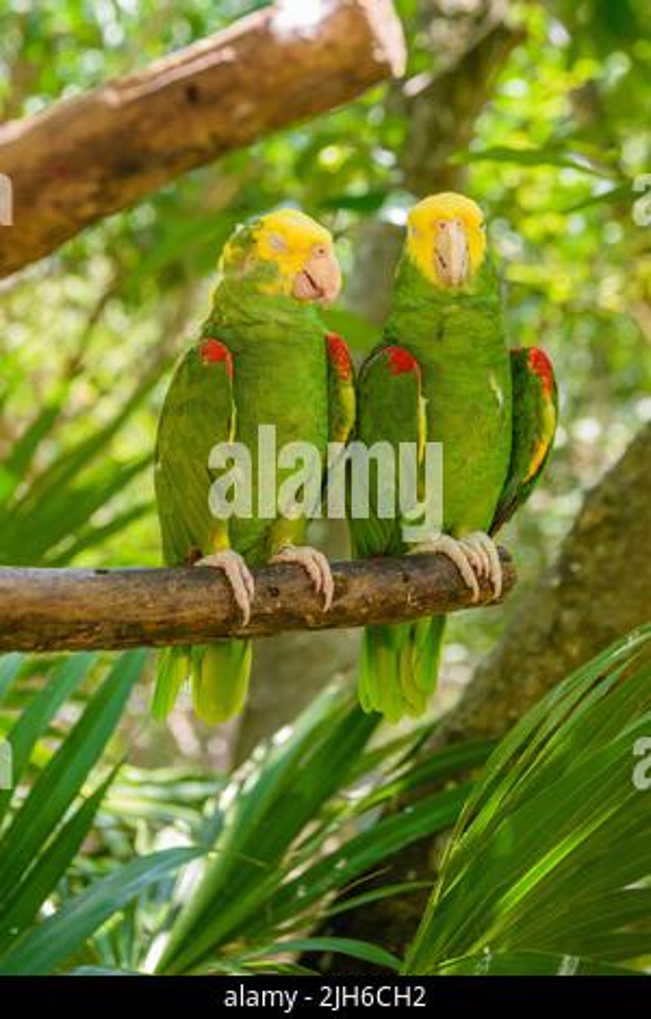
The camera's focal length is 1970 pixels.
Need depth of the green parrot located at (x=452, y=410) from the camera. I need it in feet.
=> about 4.4 ft
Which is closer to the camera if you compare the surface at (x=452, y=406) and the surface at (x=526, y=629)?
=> the surface at (x=452, y=406)
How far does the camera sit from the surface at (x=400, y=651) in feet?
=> about 4.5 ft
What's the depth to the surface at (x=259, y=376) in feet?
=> about 4.3 ft
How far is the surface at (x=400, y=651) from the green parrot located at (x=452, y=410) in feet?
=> about 0.6 ft
